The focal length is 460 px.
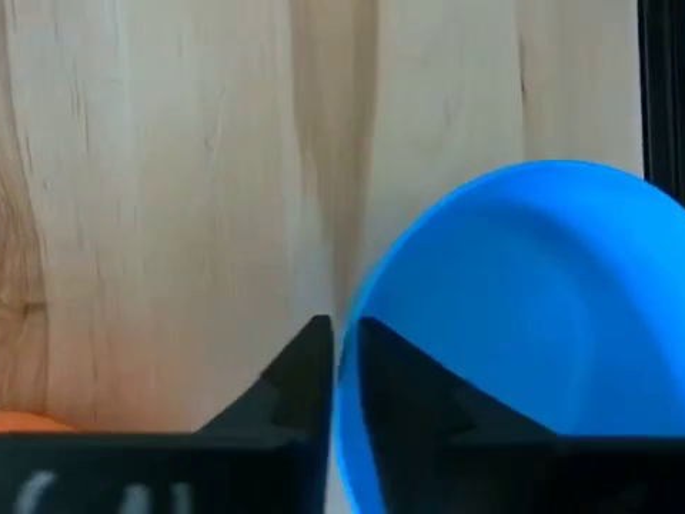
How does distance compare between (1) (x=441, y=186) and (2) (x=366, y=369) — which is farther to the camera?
(1) (x=441, y=186)

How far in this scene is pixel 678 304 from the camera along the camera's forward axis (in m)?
0.12

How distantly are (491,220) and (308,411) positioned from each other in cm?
8.1

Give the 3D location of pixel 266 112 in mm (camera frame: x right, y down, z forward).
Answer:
(-23, -44, 139)

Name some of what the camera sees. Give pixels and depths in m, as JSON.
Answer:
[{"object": "blue bowl", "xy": [550, 309], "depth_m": 0.134}]

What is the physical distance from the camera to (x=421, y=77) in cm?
15.0

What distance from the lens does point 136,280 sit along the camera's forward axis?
5.23 inches

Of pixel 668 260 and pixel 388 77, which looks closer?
pixel 668 260

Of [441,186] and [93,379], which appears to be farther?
[441,186]

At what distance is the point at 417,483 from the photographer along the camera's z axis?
0.07m

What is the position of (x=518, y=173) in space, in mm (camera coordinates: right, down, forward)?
(41, -19, 111)

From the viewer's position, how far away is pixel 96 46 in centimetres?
12.6

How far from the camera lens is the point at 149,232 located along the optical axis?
0.13 metres

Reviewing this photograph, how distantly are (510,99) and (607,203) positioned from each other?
0.192 feet

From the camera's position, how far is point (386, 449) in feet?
0.26

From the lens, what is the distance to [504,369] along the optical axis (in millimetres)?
135

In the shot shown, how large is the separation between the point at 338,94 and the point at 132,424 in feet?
0.39

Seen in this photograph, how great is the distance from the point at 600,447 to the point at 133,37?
0.472ft
